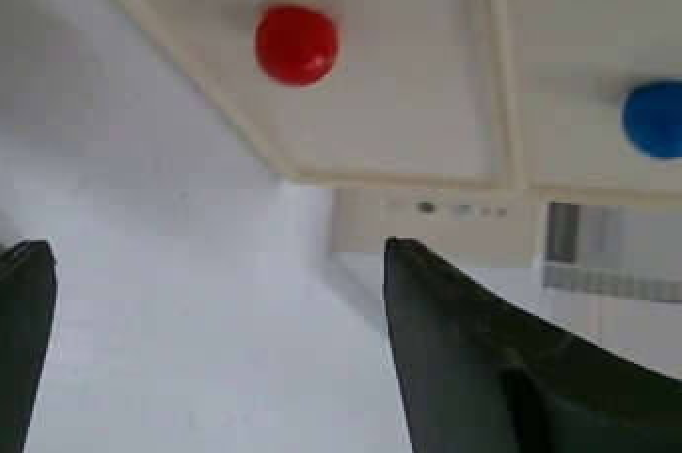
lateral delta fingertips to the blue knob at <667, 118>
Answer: 0.101 metres right
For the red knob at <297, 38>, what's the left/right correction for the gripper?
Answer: 0.018 metres right
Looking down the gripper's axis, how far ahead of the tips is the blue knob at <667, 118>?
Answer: 0.035 metres
